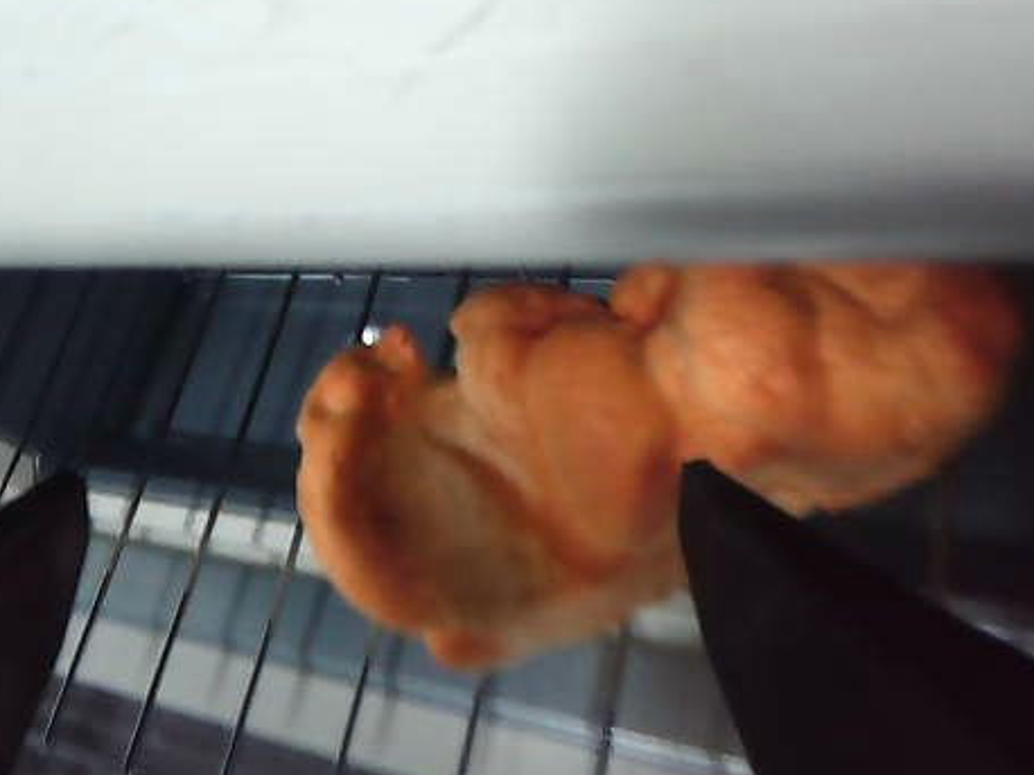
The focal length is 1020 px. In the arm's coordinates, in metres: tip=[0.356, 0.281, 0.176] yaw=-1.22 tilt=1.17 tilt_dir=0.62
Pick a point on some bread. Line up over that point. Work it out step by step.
Bread: at (486, 504)
Going straight down, the gripper lands at: (389, 499)
Gap right in the image ≈ -0.001 m
Gap up in the image ≈ 0.012 m
Image right, in the arm's axes = (cos(yaw), sin(yaw)) = (cos(-1.22), sin(-1.22)) = (0.344, -0.939)
Image up, in the arm's axes = (-sin(yaw), cos(yaw)) = (0.939, 0.344)
Move = gap right × image right + gap up × image up = -0.001 × (0.344, -0.939) + 0.012 × (0.939, 0.344) = (0.011, 0.005) m
Target = tip + move = (0.356, 0.281) + (0.011, 0.005) = (0.367, 0.286) m
Length of the move = √(0.011² + 0.005²) = 0.012 m
Lined up already (within 0.02 m)? 0.012 < 0.02, so yes
